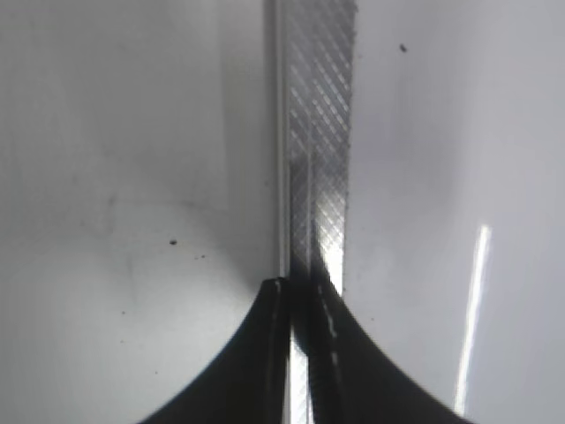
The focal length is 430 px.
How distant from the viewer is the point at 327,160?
10.5cm

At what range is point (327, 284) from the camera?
11.3 centimetres

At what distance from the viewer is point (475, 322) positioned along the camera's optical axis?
0.138m

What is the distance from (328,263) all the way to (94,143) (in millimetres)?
66

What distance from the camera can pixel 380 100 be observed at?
0.350ft

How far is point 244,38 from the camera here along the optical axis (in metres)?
0.098

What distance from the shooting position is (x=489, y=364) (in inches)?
5.70

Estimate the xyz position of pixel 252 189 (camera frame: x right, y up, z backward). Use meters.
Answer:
(-0.008, 0.002, -0.109)

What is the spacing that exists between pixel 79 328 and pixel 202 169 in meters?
0.056

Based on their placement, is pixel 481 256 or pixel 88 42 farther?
pixel 481 256

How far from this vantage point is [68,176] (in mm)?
106

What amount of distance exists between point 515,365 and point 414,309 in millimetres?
47

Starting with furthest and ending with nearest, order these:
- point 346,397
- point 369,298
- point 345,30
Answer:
point 369,298
point 345,30
point 346,397

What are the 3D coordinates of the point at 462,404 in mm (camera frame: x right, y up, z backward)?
(62, -72, -152)

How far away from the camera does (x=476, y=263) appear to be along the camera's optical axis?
0.130 metres

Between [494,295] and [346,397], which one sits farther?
[494,295]

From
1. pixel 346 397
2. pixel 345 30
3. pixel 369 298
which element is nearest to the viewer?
pixel 346 397

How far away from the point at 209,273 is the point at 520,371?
11.2 cm

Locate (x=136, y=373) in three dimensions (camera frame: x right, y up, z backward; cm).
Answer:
(-4.2, -5.1, -12.7)

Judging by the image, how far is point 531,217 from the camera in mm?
132

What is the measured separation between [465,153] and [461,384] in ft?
0.265

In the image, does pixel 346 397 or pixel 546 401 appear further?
pixel 546 401
